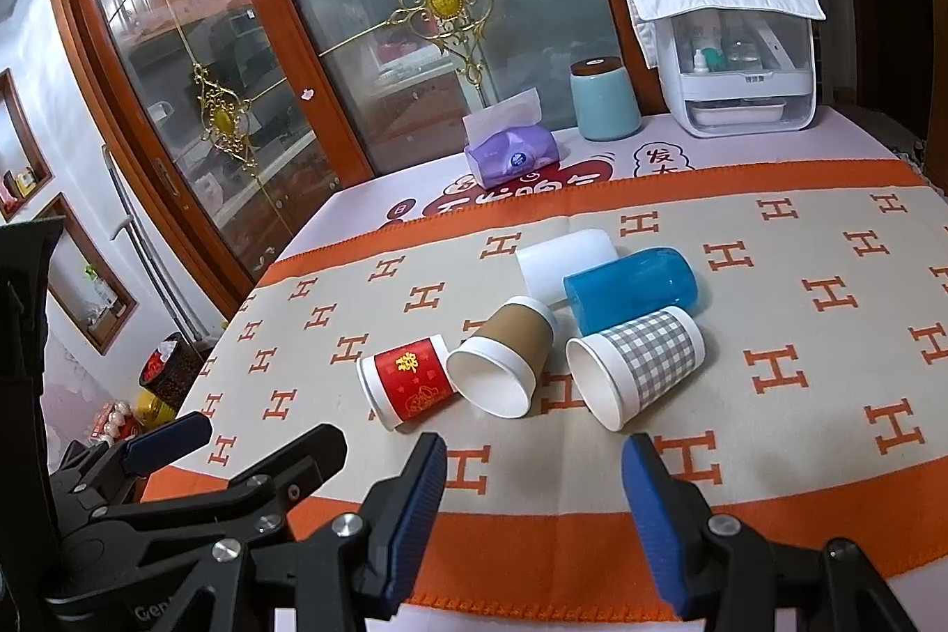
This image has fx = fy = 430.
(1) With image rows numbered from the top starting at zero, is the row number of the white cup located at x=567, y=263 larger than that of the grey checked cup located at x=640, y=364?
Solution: No
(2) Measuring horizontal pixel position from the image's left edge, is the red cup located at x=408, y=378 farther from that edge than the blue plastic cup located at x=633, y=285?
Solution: No
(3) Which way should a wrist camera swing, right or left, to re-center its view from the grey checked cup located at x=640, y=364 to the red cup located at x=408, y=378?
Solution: Left
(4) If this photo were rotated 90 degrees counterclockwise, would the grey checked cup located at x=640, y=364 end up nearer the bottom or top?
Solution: Top
